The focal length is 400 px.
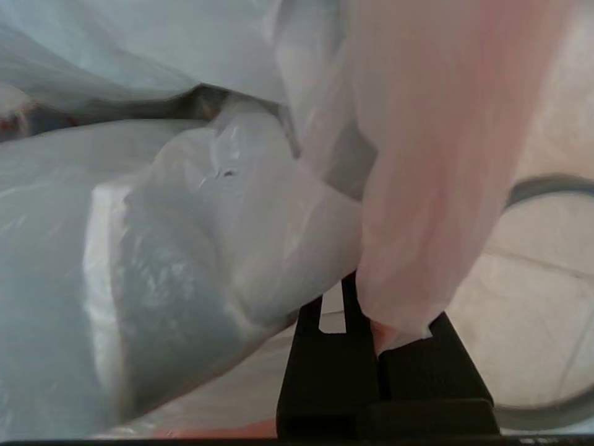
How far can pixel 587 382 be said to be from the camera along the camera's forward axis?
1.267 feet

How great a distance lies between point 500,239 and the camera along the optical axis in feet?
1.168

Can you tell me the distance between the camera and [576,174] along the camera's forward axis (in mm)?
336

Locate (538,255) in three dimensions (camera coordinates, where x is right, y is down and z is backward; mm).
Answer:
(224, 30, -354)

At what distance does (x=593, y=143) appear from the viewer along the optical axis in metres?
0.330

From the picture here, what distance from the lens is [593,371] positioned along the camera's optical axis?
38.3 centimetres

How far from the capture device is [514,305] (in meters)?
0.366

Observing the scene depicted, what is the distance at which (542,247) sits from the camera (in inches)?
13.86

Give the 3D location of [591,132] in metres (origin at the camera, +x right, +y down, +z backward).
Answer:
(0.255, -0.078, -0.327)

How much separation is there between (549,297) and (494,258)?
0.071 m

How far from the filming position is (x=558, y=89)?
31.9 centimetres

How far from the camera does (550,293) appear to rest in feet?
1.190

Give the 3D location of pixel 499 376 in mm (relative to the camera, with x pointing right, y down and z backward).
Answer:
(203, 155, -385)
